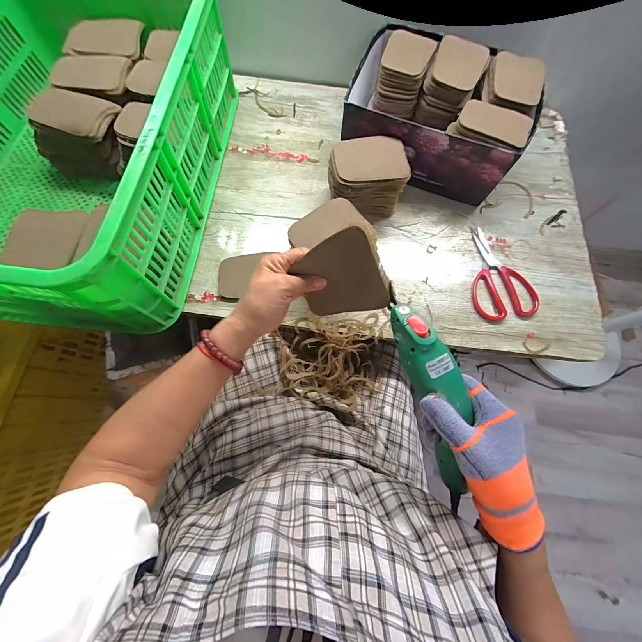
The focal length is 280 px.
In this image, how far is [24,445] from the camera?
0.635m

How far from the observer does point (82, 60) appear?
49.8 cm

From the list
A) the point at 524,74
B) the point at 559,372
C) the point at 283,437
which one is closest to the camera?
the point at 283,437

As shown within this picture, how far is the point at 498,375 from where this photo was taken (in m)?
0.976

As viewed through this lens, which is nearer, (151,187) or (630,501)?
(151,187)

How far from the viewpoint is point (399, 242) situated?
1.741 ft

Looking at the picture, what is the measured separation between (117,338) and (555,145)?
1.254m

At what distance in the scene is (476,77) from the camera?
50.0 centimetres

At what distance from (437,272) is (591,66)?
793 mm

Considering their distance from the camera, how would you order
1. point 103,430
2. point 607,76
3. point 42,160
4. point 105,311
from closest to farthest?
point 103,430 → point 105,311 → point 42,160 → point 607,76

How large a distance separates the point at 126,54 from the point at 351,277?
64.6 centimetres

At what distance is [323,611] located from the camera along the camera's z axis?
0.155 m

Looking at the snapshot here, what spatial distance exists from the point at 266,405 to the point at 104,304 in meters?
0.266

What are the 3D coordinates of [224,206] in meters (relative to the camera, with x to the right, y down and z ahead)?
(-0.190, -0.224, 0.540)

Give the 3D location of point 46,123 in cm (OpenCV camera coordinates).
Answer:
(-45.9, -33.2, 46.2)

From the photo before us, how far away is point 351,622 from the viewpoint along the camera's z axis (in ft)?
0.513

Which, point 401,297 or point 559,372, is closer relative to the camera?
point 401,297

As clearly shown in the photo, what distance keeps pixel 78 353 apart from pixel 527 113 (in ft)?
3.896

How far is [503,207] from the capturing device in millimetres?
562

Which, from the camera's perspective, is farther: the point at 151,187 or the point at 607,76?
the point at 607,76

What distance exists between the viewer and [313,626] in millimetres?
145

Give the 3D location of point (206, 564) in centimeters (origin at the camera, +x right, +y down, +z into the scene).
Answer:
(-7.8, 16.7, 18.8)

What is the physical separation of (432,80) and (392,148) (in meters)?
0.175
